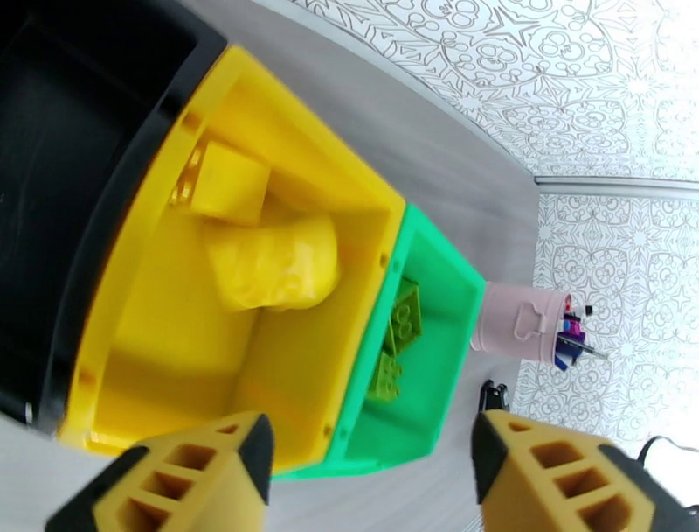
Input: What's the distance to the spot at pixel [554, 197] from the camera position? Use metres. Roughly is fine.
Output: 0.65 metres
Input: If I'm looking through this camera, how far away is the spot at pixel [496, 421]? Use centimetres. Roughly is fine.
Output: 8 centimetres
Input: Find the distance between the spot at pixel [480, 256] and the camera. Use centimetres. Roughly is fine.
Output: 45 centimetres
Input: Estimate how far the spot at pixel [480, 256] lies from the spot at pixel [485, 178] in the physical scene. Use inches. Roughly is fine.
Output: 4 inches
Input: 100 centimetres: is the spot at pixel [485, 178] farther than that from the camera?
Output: no
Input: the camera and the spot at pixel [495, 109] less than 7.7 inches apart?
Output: no
